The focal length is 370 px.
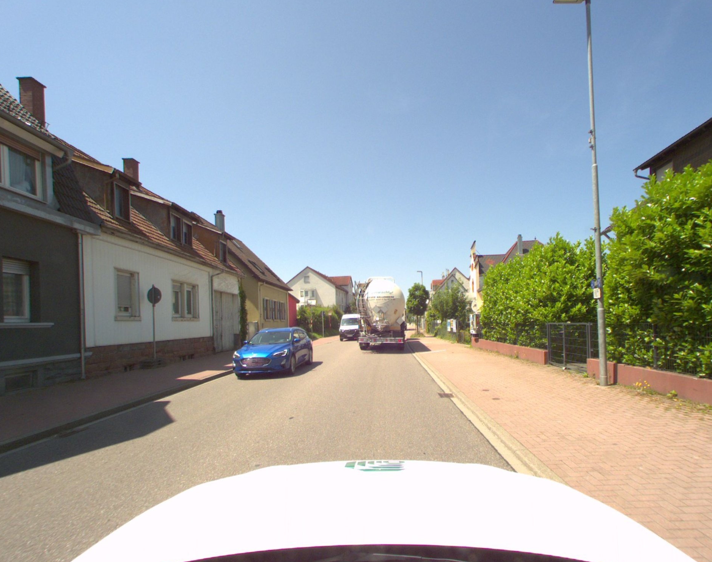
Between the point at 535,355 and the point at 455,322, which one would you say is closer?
the point at 535,355

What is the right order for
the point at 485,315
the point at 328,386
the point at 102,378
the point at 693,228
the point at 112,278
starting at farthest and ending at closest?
1. the point at 485,315
2. the point at 112,278
3. the point at 102,378
4. the point at 328,386
5. the point at 693,228

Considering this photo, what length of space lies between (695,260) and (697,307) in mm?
730

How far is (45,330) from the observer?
9.59 meters

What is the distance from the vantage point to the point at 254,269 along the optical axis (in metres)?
27.9

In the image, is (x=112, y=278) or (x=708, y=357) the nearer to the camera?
(x=708, y=357)

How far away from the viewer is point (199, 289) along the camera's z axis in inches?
711

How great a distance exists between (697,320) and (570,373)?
3780 millimetres

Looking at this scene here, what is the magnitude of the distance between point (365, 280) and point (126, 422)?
13.5 meters

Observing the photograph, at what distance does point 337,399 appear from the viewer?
23.9 ft

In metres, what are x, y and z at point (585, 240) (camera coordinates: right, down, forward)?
(7.33, -1.24, 11.62)

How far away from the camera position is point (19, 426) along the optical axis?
19.2ft

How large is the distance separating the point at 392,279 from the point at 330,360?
19.1 ft

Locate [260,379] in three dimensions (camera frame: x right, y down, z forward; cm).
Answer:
(-279, 287, 1063)

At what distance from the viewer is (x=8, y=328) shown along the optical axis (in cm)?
865

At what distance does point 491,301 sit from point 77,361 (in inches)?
590

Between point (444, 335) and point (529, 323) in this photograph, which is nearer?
point (529, 323)

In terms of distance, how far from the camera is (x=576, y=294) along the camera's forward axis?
10.9 m

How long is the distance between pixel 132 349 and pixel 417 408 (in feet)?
35.9

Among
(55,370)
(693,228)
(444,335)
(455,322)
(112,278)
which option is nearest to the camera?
(693,228)

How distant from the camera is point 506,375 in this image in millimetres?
9406

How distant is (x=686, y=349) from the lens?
5.75 metres

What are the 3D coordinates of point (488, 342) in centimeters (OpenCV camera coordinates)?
(625, 286, 1687)
